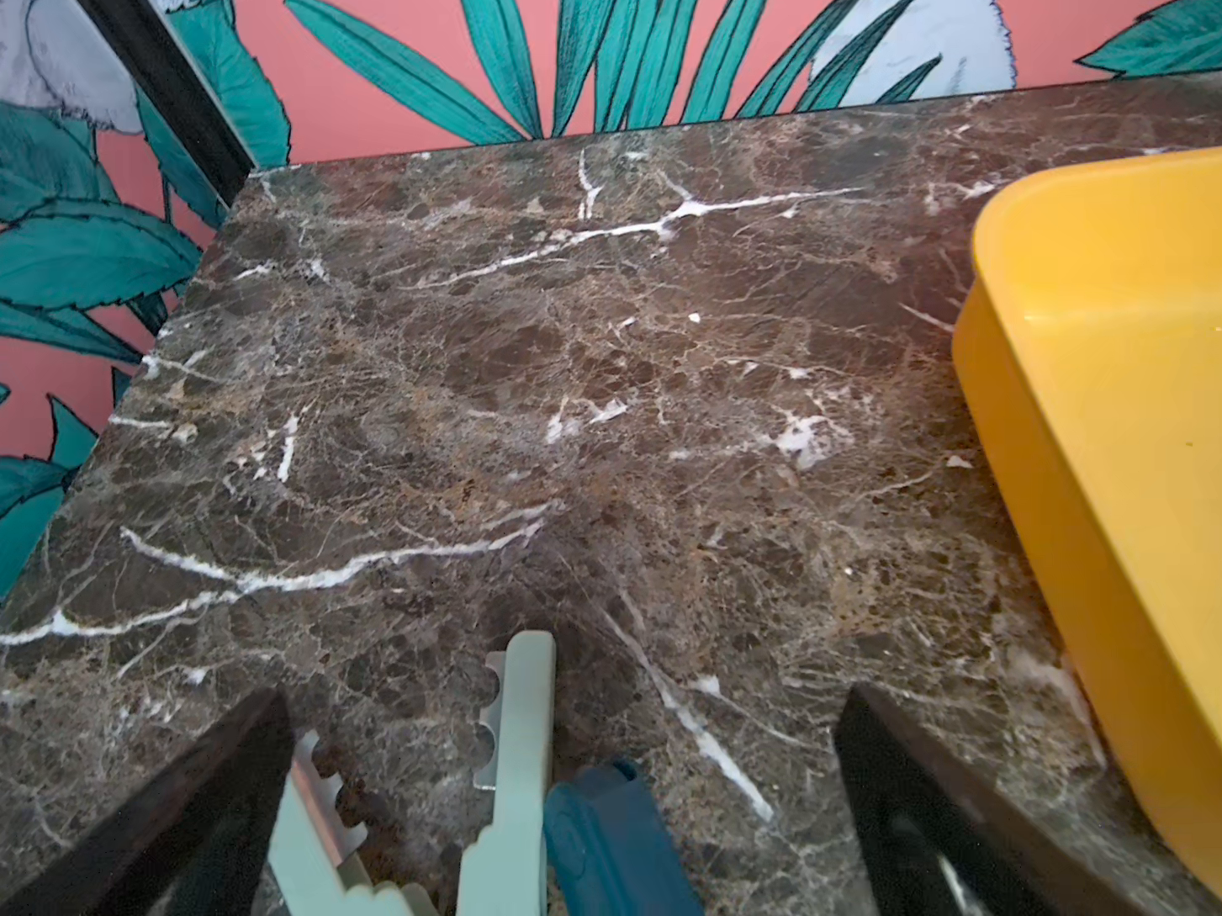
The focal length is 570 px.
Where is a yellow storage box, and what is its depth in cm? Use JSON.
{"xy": [1171, 325], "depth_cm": 25.7}
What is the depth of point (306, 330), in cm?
36.0
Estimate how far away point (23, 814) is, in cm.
23.2
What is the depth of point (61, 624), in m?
0.28
